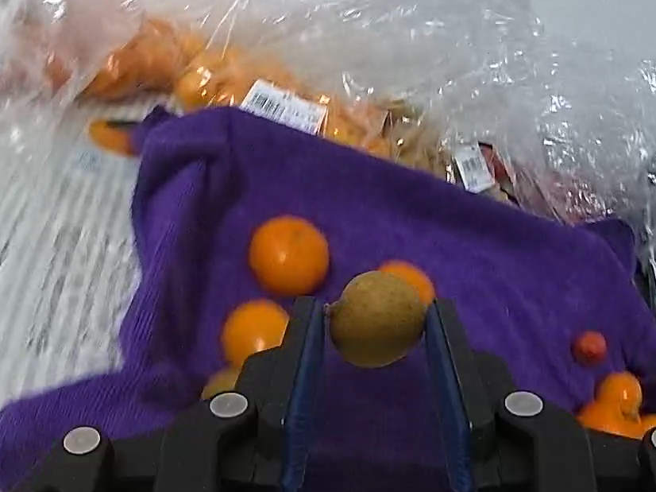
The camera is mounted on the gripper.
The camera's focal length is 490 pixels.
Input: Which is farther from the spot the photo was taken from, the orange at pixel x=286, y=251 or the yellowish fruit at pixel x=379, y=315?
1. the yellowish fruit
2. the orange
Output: 2. the orange
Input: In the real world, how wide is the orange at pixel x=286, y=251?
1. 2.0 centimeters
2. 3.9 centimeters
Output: 2. 3.9 centimeters
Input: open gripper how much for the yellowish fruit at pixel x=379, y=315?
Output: 2.2 centimeters.
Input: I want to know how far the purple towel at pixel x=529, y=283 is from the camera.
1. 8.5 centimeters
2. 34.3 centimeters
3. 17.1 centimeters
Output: 2. 34.3 centimeters
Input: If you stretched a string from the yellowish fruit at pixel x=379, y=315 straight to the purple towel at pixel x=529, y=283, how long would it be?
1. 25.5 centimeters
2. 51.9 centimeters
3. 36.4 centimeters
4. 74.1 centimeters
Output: 1. 25.5 centimeters
